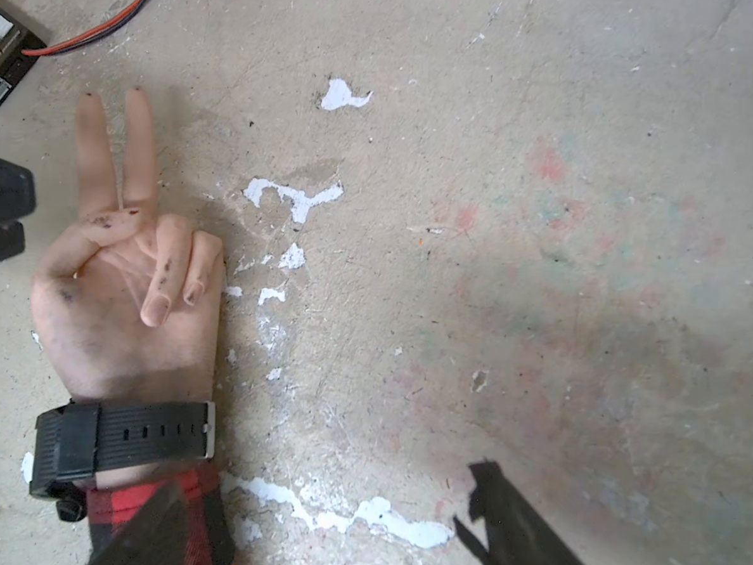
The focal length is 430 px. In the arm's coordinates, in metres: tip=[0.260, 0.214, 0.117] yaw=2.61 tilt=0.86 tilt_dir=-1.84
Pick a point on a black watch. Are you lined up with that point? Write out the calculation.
Black watch: at (89, 437)
Where the gripper would land if it went straight down: (401, 468)
Error right in the picture ≈ -0.119 m
Error up in the picture ≈ 0.010 m
Picture right, in the arm's axes = (cos(yaw), sin(yaw)) = (cos(2.61), sin(2.61)) = (-0.862, 0.507)
Picture up, in the arm's axes = (-sin(yaw), cos(yaw)) = (-0.507, -0.862)
Move = error right × picture right + error up × picture up = -0.119 × (-0.862, 0.507) + 0.010 × (-0.507, -0.862) = (0.098, -0.069) m
Target = tip + move = (0.260, 0.214) + (0.098, -0.069) = (0.358, 0.145) m
Distance to move = √(0.098² + (-0.069)²) = 0.120 m
Lined up (within 0.02 m)? 0.120 ≥ 0.02, so no
